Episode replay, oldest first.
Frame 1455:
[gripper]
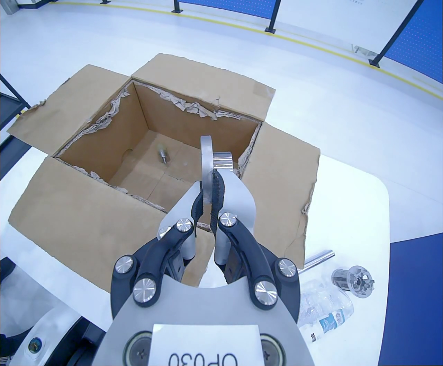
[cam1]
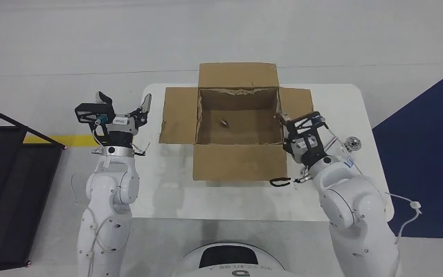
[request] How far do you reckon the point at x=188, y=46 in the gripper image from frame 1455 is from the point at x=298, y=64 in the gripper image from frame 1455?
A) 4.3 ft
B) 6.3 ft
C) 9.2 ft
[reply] A
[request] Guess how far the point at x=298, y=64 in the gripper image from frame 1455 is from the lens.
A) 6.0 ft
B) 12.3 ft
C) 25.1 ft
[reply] A
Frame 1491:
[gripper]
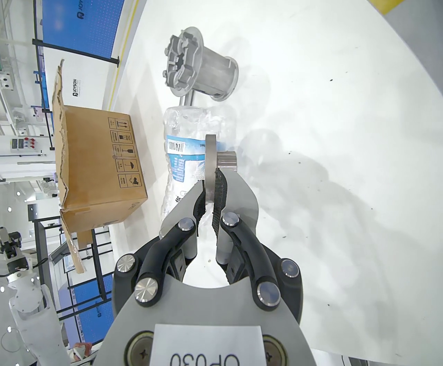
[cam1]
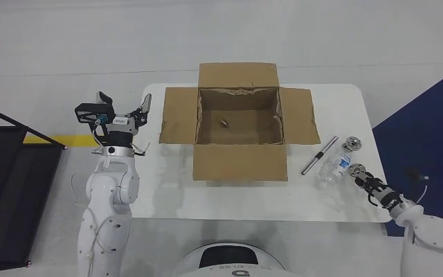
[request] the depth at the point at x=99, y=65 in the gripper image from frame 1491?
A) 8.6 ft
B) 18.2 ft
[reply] A
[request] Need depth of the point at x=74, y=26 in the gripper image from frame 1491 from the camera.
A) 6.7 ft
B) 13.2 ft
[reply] A
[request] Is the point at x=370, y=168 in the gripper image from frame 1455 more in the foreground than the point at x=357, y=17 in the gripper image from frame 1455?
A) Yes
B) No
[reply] A
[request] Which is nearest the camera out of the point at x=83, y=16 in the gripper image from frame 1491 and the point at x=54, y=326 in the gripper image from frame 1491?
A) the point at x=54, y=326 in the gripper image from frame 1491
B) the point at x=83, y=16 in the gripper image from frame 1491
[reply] A
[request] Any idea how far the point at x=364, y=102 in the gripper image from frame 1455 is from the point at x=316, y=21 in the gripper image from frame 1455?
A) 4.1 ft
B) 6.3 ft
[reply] A
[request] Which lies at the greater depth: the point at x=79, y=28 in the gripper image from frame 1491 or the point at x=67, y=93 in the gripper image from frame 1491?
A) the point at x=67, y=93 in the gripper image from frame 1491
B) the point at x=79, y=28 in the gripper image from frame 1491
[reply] A
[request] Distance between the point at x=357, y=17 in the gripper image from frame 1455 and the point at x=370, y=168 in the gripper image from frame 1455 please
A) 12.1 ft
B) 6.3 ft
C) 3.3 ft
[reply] B
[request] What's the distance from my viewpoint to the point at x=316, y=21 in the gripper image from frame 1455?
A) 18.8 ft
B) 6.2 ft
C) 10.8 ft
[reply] B
